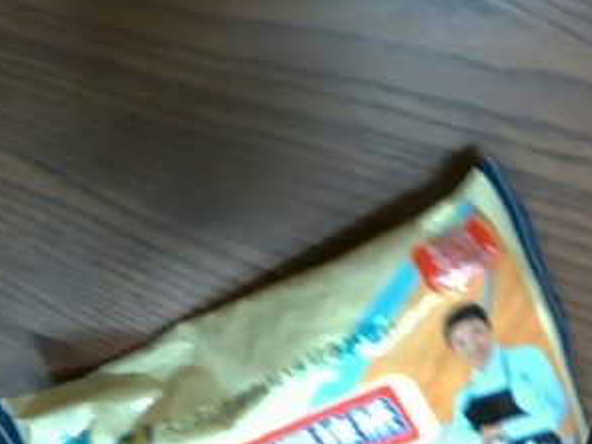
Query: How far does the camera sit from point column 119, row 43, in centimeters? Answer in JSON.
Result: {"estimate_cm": 22.9}
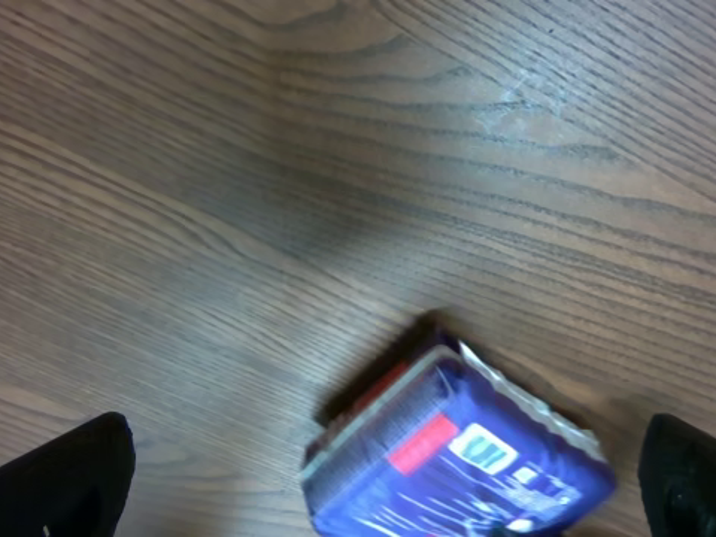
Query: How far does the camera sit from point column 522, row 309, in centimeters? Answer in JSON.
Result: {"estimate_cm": 26.6}
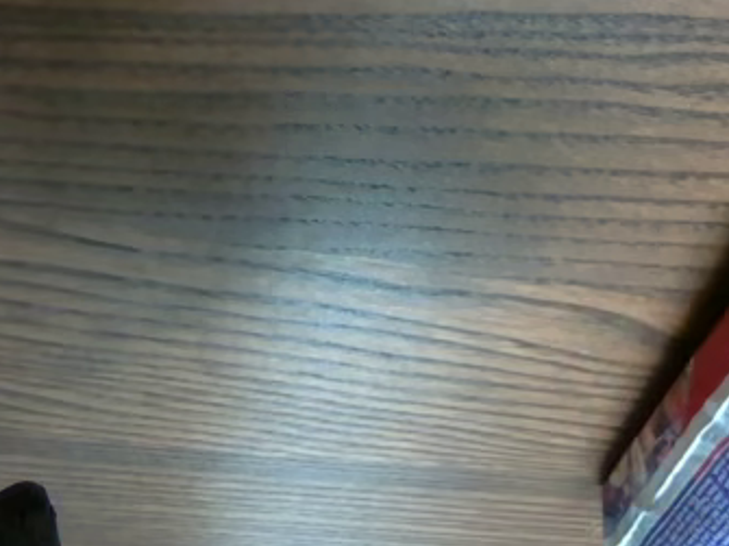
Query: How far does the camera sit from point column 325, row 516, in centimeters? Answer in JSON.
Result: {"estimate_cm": 22.8}
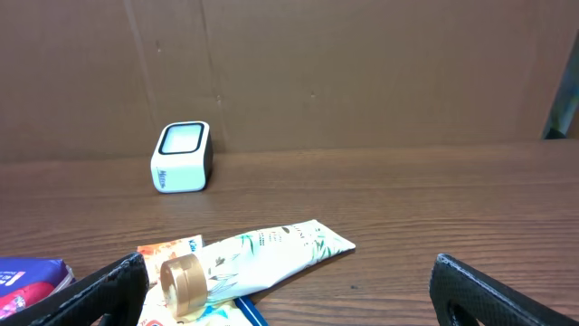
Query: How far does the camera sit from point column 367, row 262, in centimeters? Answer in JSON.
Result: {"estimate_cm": 33.4}
